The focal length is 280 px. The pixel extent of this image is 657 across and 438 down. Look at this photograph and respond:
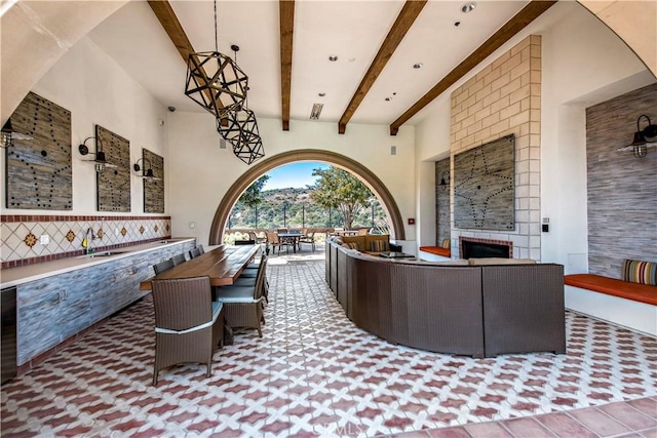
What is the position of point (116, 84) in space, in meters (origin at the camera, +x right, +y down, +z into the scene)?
(-3.58, -2.27, 4.77)

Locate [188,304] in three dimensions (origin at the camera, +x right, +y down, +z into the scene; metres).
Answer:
(-1.15, 0.70, 2.32)

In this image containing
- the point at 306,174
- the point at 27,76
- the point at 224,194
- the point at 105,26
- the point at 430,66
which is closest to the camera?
the point at 27,76

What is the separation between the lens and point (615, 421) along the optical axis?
1.86 metres

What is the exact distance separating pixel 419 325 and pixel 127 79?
20.6 ft

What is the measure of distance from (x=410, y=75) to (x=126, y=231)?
5.95 m

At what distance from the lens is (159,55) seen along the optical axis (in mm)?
4609

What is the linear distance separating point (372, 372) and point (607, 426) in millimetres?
1560

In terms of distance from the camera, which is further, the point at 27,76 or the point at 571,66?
the point at 571,66

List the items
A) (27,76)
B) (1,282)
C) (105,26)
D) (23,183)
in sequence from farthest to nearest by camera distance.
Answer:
(105,26) → (23,183) → (1,282) → (27,76)

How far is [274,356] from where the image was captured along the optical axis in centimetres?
282

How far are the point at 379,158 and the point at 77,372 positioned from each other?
7.46 metres

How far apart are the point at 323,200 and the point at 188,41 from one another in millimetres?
8357

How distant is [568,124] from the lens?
4094 mm

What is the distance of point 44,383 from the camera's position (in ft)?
7.80

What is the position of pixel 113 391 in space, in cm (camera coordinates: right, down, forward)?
(-172, 138, 225)

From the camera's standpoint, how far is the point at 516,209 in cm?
450

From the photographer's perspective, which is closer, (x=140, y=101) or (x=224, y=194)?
(x=140, y=101)

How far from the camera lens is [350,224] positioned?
12.1 m

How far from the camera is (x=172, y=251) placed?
5.52 meters

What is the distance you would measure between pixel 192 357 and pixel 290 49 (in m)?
4.17

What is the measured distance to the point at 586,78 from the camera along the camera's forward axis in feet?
12.2

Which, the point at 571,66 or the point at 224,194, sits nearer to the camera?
the point at 571,66
